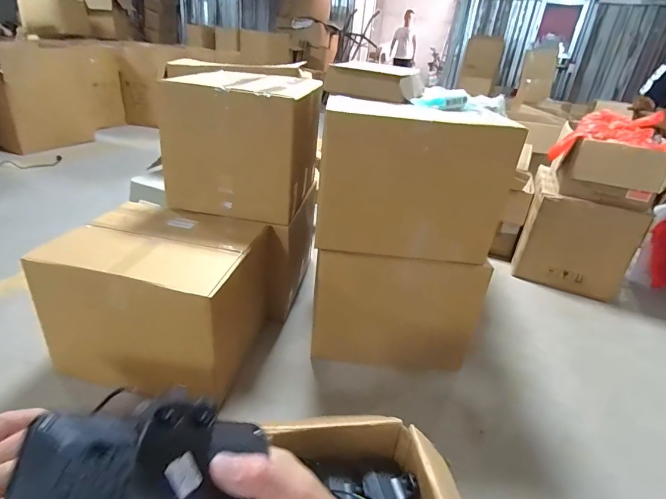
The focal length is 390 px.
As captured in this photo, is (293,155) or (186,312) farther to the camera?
(293,155)

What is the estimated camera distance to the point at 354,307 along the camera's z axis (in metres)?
1.24

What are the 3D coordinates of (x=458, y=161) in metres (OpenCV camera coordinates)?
(0.340, -0.242, 1.086)

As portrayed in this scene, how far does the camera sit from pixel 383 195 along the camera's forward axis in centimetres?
114.7

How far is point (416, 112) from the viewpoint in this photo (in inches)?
42.66

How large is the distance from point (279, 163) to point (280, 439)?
79.1 centimetres

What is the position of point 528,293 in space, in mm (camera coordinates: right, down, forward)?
(958, 210, 1970)

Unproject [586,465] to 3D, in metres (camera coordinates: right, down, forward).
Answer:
(0.651, 0.554, 1.041)

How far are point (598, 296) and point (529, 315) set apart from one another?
31.7 centimetres

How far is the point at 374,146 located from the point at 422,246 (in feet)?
1.10

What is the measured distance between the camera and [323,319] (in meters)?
1.25

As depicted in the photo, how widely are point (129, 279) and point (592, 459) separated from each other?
1283 millimetres

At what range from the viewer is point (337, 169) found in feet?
3.56

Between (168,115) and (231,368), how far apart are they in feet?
2.59

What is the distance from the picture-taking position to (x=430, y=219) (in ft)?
3.83

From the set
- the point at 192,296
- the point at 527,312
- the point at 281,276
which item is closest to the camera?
the point at 192,296

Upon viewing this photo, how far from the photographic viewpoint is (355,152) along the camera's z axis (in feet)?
3.52

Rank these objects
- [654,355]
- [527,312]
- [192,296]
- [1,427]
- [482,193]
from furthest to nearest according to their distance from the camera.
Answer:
[527,312]
[654,355]
[482,193]
[192,296]
[1,427]

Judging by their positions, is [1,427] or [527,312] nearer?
[1,427]

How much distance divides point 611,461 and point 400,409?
0.54m

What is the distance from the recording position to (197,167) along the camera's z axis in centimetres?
129.0

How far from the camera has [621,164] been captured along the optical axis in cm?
166.4

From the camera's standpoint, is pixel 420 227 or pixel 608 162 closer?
pixel 420 227
